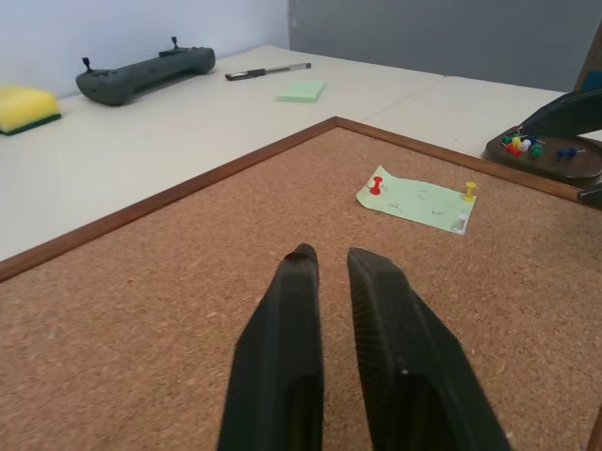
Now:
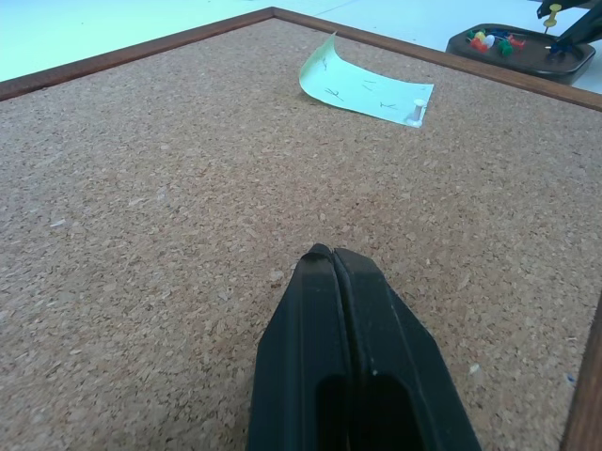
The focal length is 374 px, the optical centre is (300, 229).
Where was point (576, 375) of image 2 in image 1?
[585, 445]
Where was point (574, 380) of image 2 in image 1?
[584, 448]
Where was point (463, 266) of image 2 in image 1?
[500, 356]
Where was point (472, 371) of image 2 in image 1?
[508, 436]
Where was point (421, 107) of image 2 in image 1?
[465, 216]
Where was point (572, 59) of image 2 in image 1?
[596, 163]
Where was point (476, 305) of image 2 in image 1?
[510, 387]
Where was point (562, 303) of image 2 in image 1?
[578, 389]
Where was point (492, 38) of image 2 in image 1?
[527, 142]
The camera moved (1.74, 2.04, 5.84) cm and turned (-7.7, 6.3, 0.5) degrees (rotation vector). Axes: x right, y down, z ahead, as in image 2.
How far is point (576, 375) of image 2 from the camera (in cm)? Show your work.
In image 1: (585, 445)
Lens distortion: small
Without the rotation = (585, 445) rotated by (7.7, -6.3, -0.5) degrees = (512, 368)
Parallax in x = 512 − 576 = -64 px
Pixels from centre = 512 − 300 = 212 px
Depth = (focal length × move right − pixels from centre × move ahead) / parallax = (374 × 1.74 − 212 × 5.84) / (-64) = (650.76 − 1238.08) / (-64) = -587.32 / (-64) = 9.2 cm
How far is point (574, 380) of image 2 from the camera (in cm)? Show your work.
In image 1: (584, 448)
Lens distortion: small
Without the rotation = (584, 448) rotated by (7.7, -6.3, -0.5) degrees = (511, 371)
Parallax in x = 511 − 574 = -63 px
Pixels from centre = 511 − 300 = 211 px
Depth = (focal length × move right − pixels from centre × move ahead) / parallax = (374 × 1.74 − 211 × 5.84) / (-63) = (650.76 − 1232.24) / (-63) = -581.48 / (-63) = 9.2 cm
